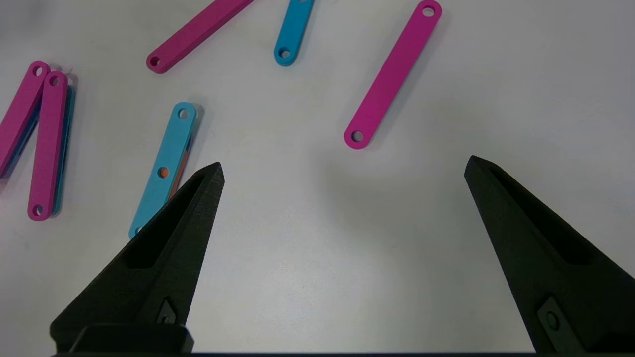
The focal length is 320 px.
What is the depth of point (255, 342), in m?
0.24
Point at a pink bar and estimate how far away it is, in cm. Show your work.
Position in the image: (419, 26)
Endpoints: (381, 68), (404, 81)
Span in pixels = √((404 − 381)² + (81 − 68)²) = 26 px
Physical span ≈ 2.0 cm
Depth = focal length × physical span ÷ span in pixels = 320 × 2.0 ÷ 26 = 24.6 cm
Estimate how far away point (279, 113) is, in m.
0.26
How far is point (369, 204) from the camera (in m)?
0.25
